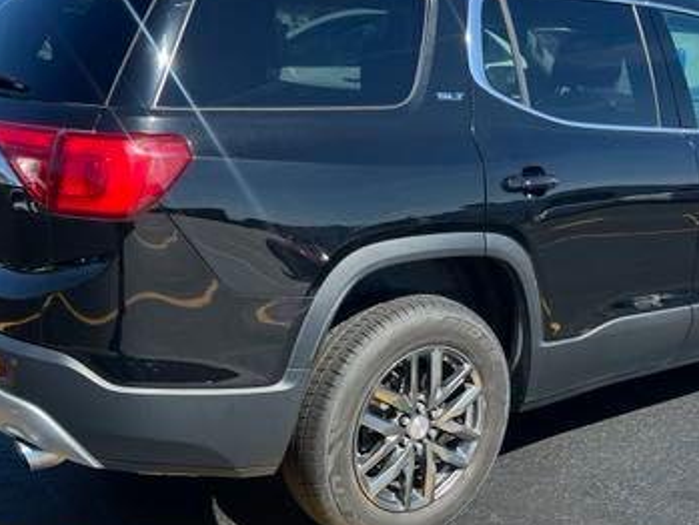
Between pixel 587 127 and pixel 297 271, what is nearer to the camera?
pixel 297 271

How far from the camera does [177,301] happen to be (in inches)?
106

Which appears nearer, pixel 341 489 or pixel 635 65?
pixel 341 489

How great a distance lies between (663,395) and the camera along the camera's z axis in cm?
476

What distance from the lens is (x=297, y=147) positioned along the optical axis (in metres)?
2.82

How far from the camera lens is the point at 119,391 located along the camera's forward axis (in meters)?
2.70

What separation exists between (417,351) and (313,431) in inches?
16.5

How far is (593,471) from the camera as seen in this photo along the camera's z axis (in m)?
3.90

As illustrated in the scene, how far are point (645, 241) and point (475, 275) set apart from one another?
74cm

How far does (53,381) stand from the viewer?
273cm

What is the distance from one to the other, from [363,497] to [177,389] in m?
0.75

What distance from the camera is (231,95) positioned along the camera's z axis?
9.17 feet

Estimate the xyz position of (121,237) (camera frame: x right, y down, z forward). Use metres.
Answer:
(-0.58, -0.06, 2.62)

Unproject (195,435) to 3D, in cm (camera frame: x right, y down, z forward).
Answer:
(-42, 47, 279)

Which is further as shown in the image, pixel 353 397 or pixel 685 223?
pixel 685 223

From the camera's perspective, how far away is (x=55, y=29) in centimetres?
296

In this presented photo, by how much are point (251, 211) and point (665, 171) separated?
1.77 m

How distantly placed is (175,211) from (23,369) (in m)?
0.61

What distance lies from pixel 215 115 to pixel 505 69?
111 centimetres

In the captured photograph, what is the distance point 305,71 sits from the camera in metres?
2.96

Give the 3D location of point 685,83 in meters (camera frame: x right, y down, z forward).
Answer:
(1.31, -0.70, 3.96)
